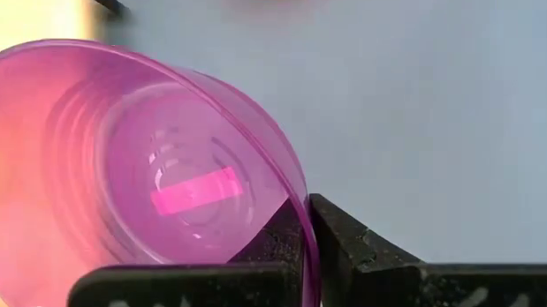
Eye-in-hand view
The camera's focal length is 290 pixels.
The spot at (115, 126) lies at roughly 0.129 meters from the camera.
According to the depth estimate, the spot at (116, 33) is 0.247 meters from the camera.
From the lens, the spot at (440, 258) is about 0.225 meters away.
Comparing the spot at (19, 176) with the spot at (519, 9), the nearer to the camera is the spot at (19, 176).
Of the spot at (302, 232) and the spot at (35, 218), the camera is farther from the spot at (35, 218).
